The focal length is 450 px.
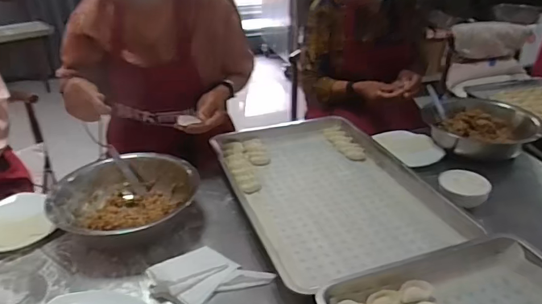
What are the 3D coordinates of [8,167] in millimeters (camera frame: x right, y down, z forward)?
(-688, 40, 1183)

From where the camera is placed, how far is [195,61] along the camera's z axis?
3.727 ft

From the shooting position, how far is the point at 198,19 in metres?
1.10

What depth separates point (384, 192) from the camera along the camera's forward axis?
101.0 cm

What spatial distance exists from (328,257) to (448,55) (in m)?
1.43

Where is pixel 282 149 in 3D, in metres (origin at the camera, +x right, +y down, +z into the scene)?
(0.031, -0.006, 1.180)

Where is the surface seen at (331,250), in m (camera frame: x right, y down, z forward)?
(0.112, 0.181, 0.838)

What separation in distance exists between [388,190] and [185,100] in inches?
21.73

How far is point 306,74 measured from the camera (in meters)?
1.53

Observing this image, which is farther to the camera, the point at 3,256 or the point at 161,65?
the point at 161,65

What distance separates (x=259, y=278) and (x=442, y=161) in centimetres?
64.1

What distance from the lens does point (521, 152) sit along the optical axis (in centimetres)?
114.0

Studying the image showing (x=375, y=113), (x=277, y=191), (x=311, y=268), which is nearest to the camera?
(x=311, y=268)

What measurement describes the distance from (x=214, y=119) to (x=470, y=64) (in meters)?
1.39

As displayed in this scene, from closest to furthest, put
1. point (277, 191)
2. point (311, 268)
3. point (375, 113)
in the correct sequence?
1. point (311, 268)
2. point (277, 191)
3. point (375, 113)

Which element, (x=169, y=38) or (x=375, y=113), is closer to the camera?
(x=169, y=38)

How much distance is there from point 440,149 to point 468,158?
71 mm

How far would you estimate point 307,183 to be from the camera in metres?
1.06

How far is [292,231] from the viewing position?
2.941 feet

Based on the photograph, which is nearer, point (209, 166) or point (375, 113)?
point (209, 166)

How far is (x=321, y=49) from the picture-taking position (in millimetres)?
1475

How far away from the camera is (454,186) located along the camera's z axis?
3.095 feet

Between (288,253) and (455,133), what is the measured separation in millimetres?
624
